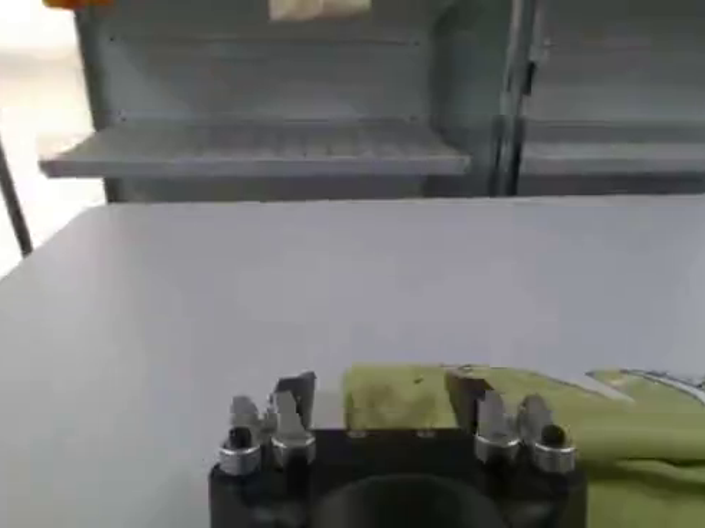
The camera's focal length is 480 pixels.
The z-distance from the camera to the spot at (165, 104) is 1.28 m.
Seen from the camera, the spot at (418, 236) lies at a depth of 0.47 m.
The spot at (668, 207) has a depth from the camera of 0.57 m.
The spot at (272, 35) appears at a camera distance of 1.23 m.
